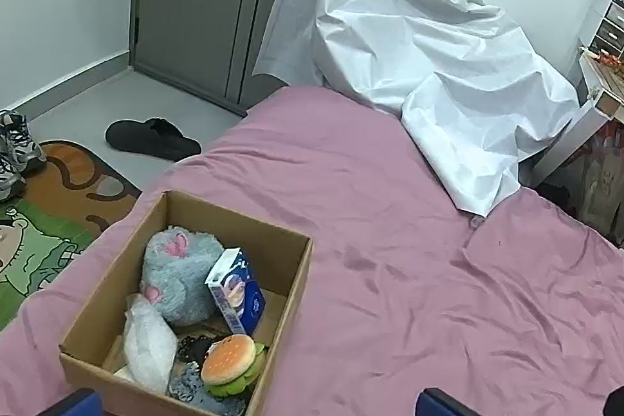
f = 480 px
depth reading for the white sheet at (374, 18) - 0.783 m
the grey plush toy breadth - 0.056 m
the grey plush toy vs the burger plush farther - the grey plush toy
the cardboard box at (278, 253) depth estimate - 0.458 m
